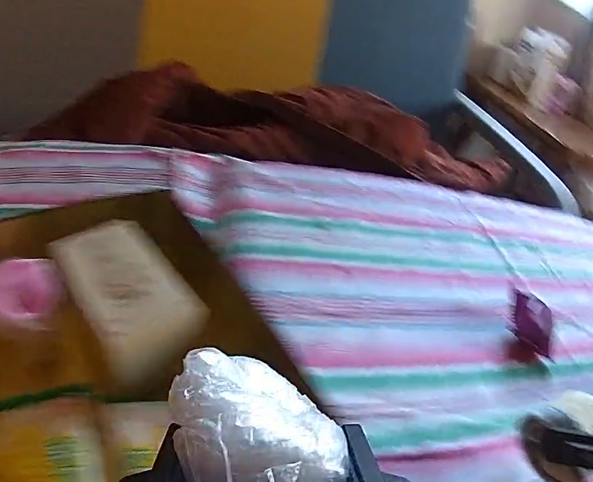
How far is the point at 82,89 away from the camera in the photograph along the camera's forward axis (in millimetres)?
882

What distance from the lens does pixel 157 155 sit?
1.567 ft

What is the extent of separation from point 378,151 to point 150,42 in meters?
0.555

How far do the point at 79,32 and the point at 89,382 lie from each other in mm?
867

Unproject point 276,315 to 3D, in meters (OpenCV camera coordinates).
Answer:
(-0.014, 0.053, 0.324)

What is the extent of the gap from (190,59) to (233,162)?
52.4 cm

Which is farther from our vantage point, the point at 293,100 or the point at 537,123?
the point at 537,123

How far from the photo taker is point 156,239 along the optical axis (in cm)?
31.9

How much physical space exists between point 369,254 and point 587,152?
93.6 cm

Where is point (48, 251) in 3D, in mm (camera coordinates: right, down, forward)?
(-176, 2, 298)

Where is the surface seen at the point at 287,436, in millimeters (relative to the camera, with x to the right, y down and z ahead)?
(-2, 42, 94)

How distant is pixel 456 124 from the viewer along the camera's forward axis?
1.109 metres

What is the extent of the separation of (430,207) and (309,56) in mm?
575

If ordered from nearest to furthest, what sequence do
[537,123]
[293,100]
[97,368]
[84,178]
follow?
1. [97,368]
2. [84,178]
3. [293,100]
4. [537,123]

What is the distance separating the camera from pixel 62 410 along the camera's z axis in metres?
0.202

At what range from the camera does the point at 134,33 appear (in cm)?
85.6

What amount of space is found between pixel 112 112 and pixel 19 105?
1.603 feet

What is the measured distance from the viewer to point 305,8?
2.994ft

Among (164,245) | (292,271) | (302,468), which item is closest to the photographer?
(302,468)

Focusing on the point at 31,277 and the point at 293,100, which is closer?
the point at 31,277

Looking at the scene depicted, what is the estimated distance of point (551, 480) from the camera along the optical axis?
8.32 inches

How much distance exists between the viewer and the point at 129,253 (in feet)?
0.868
